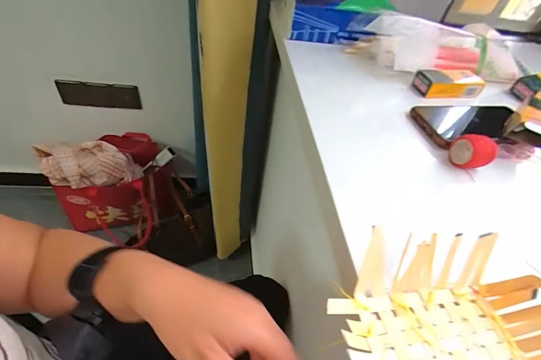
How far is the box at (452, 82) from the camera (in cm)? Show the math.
Edges: (411, 84), (485, 84)
Physical size: about 10.8 cm
Size in the image = 485 - 411 = 74 px
Focal length: about 300 px
Depth = focal length * physical size / size in the image = 300 * 10.8 / 74 = 43.8 cm
